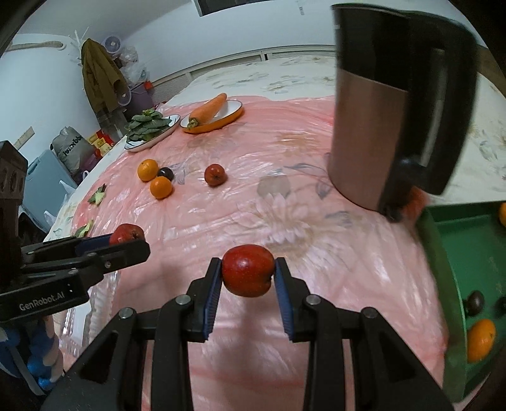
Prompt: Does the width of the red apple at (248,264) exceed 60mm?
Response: Nope.

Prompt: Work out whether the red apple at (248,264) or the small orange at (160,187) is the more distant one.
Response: small orange

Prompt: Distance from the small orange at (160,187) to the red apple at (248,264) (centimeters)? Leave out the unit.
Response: 23.9

